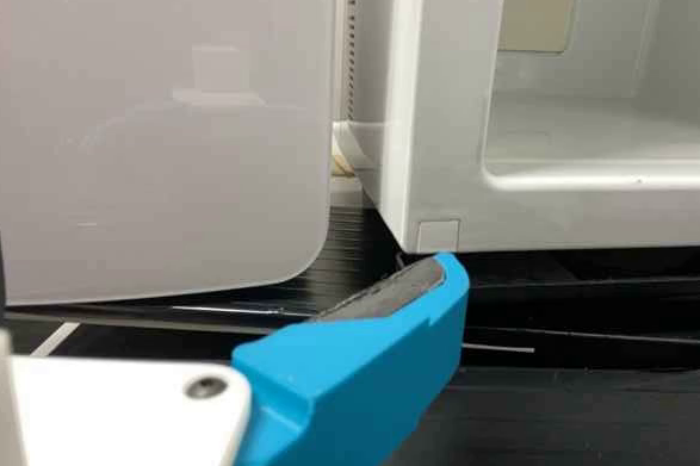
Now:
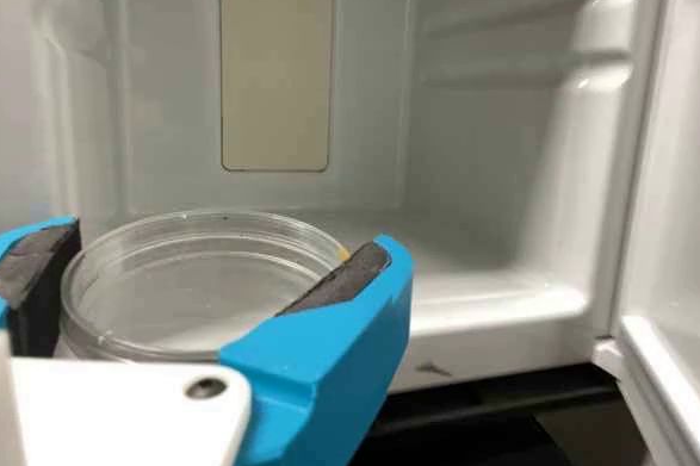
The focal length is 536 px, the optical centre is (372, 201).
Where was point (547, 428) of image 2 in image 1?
out of view
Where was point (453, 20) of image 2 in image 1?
out of view
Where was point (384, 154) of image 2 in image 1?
[627, 37]
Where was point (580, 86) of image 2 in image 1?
out of view
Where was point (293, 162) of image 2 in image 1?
[533, 43]
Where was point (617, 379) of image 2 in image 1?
out of view
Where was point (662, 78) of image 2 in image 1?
out of view
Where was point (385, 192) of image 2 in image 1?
[622, 79]
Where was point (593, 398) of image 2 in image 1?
out of view
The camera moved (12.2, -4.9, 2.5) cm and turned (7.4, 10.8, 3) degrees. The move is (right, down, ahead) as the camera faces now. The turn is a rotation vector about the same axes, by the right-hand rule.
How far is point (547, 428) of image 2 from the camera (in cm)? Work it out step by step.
Same point in image 1: out of view, so can't triangulate
Depth by eye ≈ 30.7 cm
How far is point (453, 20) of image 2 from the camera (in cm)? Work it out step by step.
Same point in image 1: out of view, so can't triangulate
Depth by eye ≈ 46.4 cm
